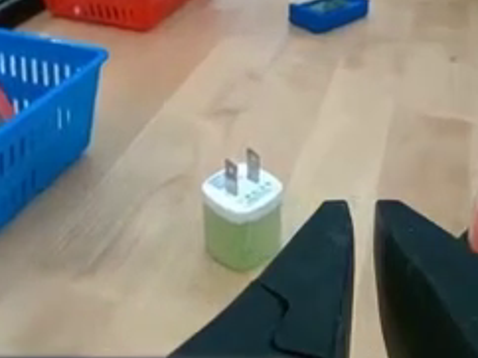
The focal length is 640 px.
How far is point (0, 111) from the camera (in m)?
0.325
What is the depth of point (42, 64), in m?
0.346
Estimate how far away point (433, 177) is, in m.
0.347
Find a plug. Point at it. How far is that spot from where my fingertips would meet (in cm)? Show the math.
Where the fingertips would meet: pixel (356, 222), depth ≈ 11.0 cm
Plug: pixel (241, 214), depth ≈ 26.5 cm
Forward = object depth - fingertip depth = 26.5 - 11.0 = 15.5 cm
Right of the fingertips ≈ -3.3 cm
Down from the fingertips ≈ 2.4 cm
Straight-line distance = √(forward² + right² + down²) = √(15.5² + (-3.3)² + 2.4²) = 16.0 cm
